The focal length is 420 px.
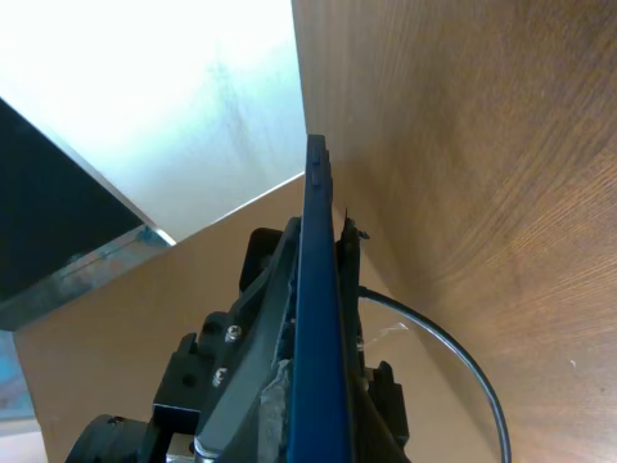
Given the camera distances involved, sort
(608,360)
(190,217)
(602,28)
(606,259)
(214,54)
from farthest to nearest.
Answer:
(190,217) > (214,54) > (608,360) > (606,259) > (602,28)

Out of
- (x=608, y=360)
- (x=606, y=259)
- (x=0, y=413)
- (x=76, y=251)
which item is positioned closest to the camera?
(x=606, y=259)

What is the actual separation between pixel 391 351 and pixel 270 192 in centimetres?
44.3

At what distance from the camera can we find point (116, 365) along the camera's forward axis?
0.884 m

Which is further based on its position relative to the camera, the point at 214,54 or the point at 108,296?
the point at 108,296

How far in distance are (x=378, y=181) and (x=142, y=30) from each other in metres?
0.358

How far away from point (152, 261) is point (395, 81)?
72.4 centimetres

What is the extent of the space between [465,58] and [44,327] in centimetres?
98.9

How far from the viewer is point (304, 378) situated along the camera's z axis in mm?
71

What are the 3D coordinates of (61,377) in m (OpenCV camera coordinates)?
(-0.518, 0.306, 0.886)

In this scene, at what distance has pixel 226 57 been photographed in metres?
0.590

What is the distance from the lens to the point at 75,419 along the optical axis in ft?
2.806

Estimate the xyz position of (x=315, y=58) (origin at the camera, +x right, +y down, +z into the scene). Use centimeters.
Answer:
(1.1, -24.4, 58.8)

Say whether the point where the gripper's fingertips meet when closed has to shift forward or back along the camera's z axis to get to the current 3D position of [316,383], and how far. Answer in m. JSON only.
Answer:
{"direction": "back", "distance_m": 0.024}

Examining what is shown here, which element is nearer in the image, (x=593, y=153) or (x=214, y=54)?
(x=593, y=153)

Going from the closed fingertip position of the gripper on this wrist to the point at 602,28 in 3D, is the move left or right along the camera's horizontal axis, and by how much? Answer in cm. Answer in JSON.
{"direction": "right", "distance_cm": 14.2}

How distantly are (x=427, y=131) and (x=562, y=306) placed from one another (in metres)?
0.198

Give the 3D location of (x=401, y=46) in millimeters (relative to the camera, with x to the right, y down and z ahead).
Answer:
(85, -168, 376)

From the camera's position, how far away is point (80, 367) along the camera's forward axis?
0.890 meters

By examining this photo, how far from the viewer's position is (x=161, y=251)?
3.143 ft

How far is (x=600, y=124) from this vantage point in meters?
0.226

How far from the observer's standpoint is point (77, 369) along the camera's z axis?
88.8cm

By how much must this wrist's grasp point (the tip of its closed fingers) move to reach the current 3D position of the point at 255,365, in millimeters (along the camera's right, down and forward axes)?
(-20, 7, 36)

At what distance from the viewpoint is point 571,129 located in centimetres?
24.6

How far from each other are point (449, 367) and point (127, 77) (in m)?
0.702

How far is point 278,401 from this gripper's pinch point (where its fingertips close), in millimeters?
24
